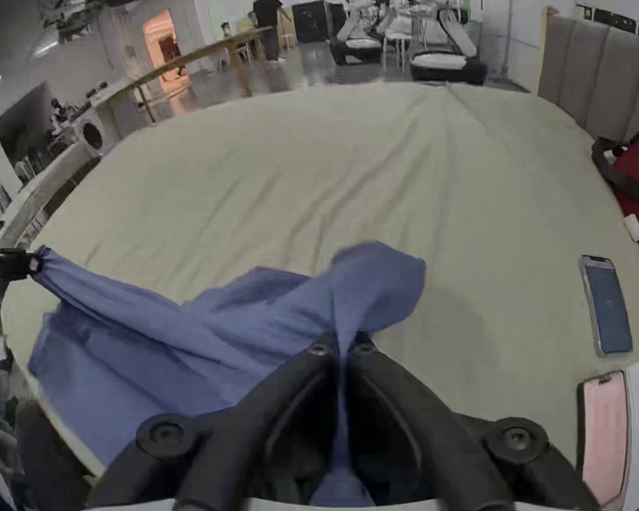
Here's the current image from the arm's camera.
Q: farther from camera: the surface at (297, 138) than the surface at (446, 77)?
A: nope
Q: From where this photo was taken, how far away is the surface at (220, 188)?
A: Looks like 44.6cm.
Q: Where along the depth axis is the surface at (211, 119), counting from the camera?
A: It's about 78.2cm away.
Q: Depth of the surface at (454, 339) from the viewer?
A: Around 21.4cm.
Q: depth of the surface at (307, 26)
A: Roughly 497.7cm from the viewpoint.
